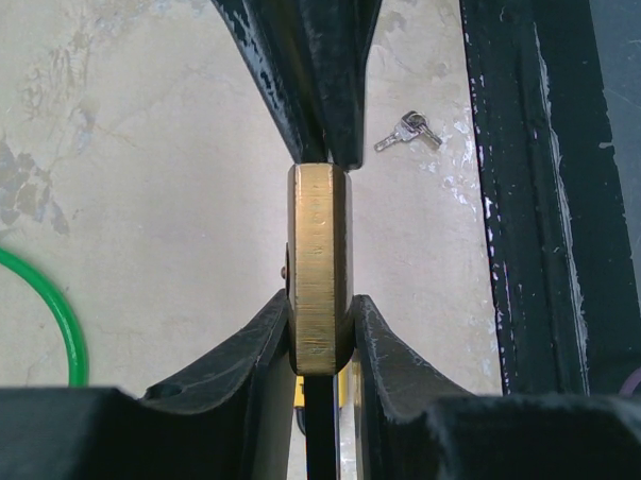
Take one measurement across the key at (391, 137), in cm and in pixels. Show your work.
Physical span ≈ 3.8 cm
Edges: (375, 149), (411, 125)
Apparent span = √((411 − 375)² + (149 − 125)²) = 43 px
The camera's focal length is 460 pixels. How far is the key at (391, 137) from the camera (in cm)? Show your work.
Distance = focal length × physical span ÷ apparent span = 460 × 3.8 ÷ 43 = 40.7 cm
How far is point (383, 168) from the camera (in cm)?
39.6
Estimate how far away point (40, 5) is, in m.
0.448
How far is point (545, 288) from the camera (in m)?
0.366
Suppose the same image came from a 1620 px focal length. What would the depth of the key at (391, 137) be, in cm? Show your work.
Distance = focal length × physical span ÷ apparent span = 1620 × 3.8 ÷ 43 = 143.2 cm
